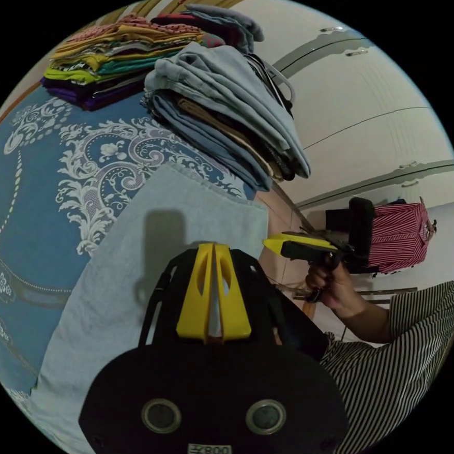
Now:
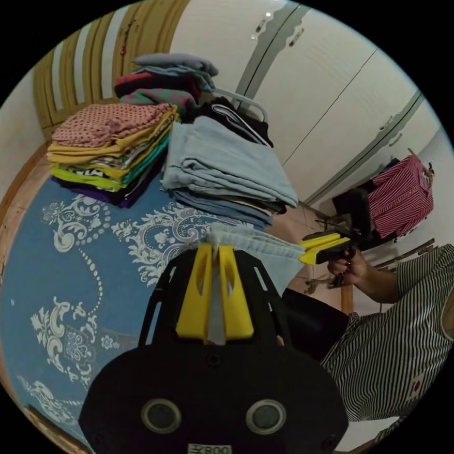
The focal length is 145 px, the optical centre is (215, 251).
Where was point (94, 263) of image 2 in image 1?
[22, 168]
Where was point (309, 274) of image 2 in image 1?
[277, 275]
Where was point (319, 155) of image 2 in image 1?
[330, 162]
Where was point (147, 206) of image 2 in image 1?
[115, 113]
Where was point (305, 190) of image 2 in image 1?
[300, 194]
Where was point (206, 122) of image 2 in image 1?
[229, 50]
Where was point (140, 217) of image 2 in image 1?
[98, 123]
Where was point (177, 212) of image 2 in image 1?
[147, 128]
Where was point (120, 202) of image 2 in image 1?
[85, 100]
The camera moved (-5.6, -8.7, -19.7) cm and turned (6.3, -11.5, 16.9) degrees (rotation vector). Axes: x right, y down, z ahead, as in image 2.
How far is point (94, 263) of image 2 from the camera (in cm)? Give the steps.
In image 1: (22, 168)
Lens distortion: too large to triangulate
Estimated depth ≈ 40.9 cm
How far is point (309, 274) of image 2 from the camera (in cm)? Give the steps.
In image 1: (277, 275)
Lens distortion: too large to triangulate
Estimated depth ≈ 158.8 cm
